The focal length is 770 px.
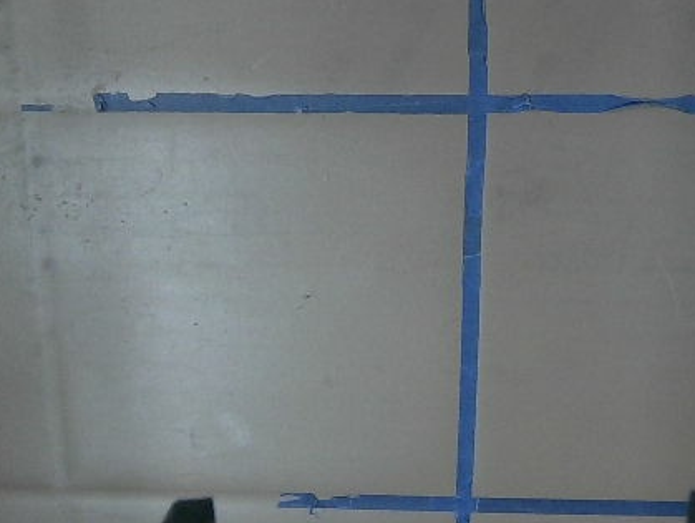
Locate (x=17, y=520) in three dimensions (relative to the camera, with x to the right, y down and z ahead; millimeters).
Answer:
(-207, 163, 504)

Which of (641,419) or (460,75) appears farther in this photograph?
(641,419)

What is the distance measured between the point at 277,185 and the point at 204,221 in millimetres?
47

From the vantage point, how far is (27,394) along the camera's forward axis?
0.479 metres

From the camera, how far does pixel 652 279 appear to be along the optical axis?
1.392 ft

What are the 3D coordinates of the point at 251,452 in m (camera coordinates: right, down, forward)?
(-0.058, 0.116, 0.476)

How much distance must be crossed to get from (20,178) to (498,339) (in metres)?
0.287

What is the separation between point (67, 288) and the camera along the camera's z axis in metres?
0.459

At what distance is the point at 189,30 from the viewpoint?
0.413m

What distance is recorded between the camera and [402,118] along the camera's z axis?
41.4 centimetres

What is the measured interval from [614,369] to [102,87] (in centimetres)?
33.0

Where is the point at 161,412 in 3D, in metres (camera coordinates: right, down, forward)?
(-0.111, 0.091, 0.474)

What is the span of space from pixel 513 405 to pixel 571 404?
0.034 metres

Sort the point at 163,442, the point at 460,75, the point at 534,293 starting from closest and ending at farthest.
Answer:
the point at 460,75
the point at 534,293
the point at 163,442

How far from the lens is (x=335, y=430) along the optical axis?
1.532 ft

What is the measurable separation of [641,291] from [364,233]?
161mm

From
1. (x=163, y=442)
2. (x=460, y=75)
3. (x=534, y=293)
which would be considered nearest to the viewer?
(x=460, y=75)

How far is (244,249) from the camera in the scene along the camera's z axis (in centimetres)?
44.2

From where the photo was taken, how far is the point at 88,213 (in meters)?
0.446

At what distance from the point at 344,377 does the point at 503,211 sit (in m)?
0.135

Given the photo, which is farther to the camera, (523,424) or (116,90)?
(523,424)

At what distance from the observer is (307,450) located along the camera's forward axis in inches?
18.58

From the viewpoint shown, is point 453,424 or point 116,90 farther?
point 453,424
